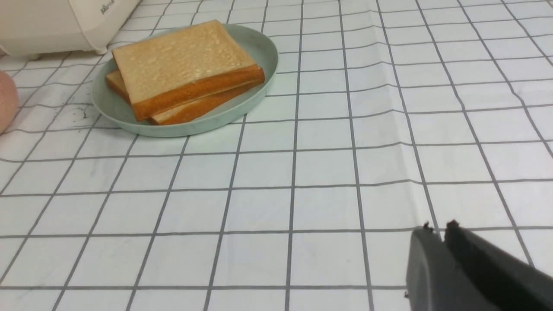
(1) I'm trying to tell which is farther from the camera, the spot at pixel (313, 179) or the spot at pixel (66, 17).
(a) the spot at pixel (313, 179)
(b) the spot at pixel (66, 17)
Solution: (b)
(2) What is the direct line distance between the spot at pixel (471, 48) and the spot at pixel (490, 111)?
(a) 9 centimeters
(b) 4 centimeters
Solution: (a)
(3) Along the camera's optical axis, how much farther is the spot at pixel (321, 46) than the spot at pixel (490, 111)?
(a) 15 centimeters
(b) 21 centimeters
(c) 11 centimeters
Solution: (c)
(4) how about the spot at pixel (144, 71), is it farther than 60 centimeters from the camera
(a) No
(b) Yes
Solution: (a)
(5) Tell me the distance from the viewpoint to the spot at pixel (23, 105).
(a) 42 centimeters
(b) 10 centimeters
(c) 20 centimeters
Solution: (a)
